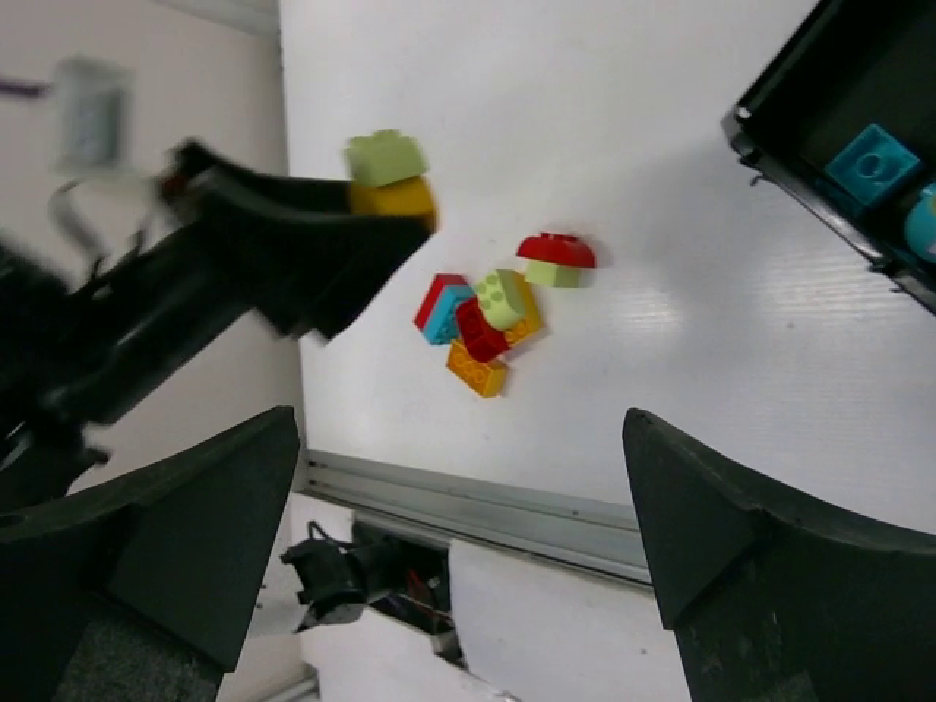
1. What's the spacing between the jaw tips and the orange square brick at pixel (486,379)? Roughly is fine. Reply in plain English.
It's 40 cm.
